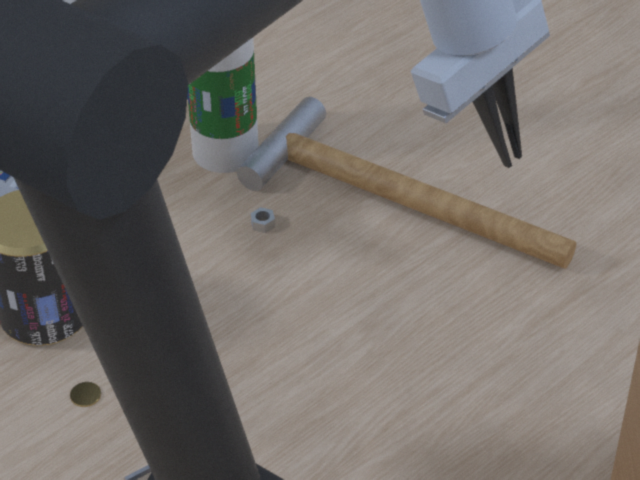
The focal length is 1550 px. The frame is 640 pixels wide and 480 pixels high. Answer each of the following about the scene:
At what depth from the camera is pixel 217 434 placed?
851mm

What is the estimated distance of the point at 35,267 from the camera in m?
1.174

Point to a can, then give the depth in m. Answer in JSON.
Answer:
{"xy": [30, 281], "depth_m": 1.183}

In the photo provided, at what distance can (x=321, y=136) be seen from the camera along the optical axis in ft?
4.653

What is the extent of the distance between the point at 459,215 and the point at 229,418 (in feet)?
1.642

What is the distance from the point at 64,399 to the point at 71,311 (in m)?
0.071

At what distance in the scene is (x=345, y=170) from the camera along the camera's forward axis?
4.446ft

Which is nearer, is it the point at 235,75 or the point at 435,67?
the point at 435,67

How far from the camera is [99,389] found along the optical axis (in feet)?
3.953

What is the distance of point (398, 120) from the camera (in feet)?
4.702

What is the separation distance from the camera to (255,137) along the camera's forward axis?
1.381m

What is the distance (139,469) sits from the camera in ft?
3.759

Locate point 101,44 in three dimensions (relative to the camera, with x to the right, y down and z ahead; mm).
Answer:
(-86, -77, 613)

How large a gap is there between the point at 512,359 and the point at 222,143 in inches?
12.83

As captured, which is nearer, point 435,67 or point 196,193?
point 435,67

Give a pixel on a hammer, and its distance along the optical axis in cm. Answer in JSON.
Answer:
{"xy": [393, 186], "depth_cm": 133.8}

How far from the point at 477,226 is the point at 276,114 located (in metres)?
0.242

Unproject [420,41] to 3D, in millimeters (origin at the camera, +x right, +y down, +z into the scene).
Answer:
(98, -194, 1517)

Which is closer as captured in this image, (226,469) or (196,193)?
(226,469)
